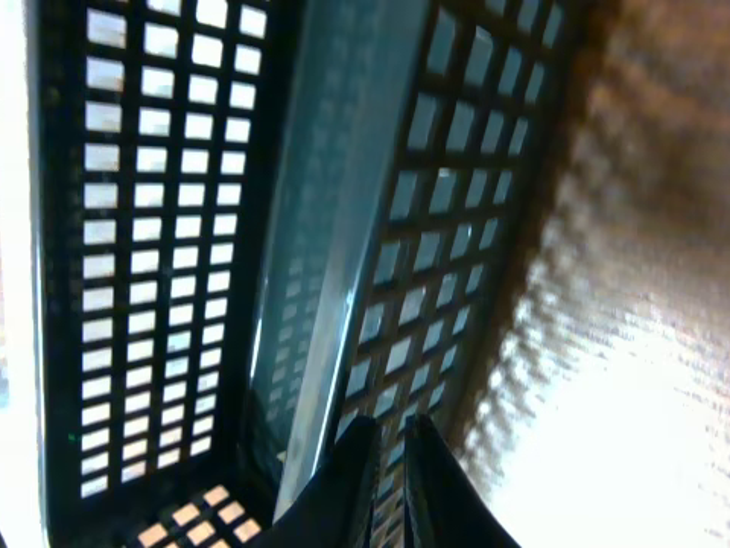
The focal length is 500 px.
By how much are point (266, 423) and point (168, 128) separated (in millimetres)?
132

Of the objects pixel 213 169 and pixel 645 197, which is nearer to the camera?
pixel 645 197

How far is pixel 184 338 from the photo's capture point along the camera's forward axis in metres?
0.204

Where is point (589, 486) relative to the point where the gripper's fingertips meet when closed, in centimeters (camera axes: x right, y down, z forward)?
(6.0, 2.7, 4.4)

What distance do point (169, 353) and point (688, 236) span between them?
183 millimetres

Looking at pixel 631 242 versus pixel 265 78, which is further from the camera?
pixel 265 78

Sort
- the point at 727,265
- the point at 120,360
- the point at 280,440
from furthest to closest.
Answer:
the point at 280,440, the point at 120,360, the point at 727,265

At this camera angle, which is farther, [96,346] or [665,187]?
[96,346]

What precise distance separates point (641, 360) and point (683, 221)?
0.037m

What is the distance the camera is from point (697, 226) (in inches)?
4.41

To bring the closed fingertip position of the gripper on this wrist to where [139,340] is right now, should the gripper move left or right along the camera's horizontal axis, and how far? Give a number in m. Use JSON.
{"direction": "left", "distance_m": 0.090}

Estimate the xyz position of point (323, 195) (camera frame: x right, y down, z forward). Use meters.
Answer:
(-0.016, -0.030, 0.189)

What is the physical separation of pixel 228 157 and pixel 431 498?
0.514 ft

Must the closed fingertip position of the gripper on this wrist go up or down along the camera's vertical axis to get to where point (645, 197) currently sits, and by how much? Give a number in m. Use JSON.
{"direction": "up", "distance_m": 0.053}

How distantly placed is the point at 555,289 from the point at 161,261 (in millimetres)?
139

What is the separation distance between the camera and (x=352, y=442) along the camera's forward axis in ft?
0.275

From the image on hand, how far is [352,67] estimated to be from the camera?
17.1 cm

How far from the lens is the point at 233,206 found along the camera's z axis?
0.199 m

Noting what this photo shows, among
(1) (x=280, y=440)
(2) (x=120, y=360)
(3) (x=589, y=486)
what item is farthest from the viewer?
(1) (x=280, y=440)

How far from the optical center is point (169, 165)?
177 millimetres

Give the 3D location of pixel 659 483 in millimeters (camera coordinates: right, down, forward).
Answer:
(78, 55, 126)

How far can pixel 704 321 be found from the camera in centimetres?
11.4

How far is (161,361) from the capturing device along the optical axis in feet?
0.657

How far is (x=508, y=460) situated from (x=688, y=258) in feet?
0.268

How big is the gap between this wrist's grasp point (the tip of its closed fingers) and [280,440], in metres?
0.138

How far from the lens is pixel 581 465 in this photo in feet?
0.457

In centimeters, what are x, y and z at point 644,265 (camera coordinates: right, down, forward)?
(7.1, -0.2, 12.1)
